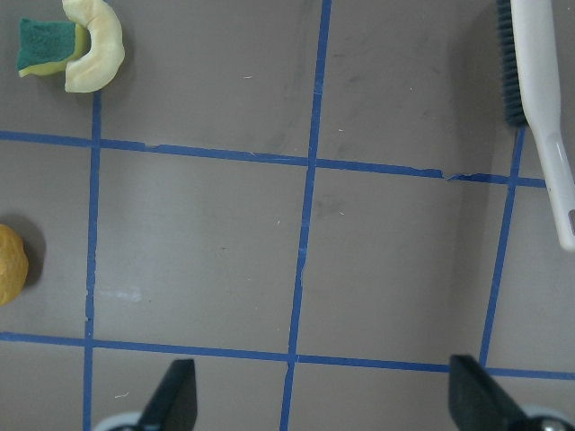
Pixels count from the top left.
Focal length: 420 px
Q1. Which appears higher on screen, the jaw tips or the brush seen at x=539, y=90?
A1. the brush seen at x=539, y=90

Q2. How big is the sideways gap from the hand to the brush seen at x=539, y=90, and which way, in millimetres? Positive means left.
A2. -238

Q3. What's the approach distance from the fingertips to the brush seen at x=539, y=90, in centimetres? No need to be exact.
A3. 28

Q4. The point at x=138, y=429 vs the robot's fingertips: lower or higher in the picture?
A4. lower

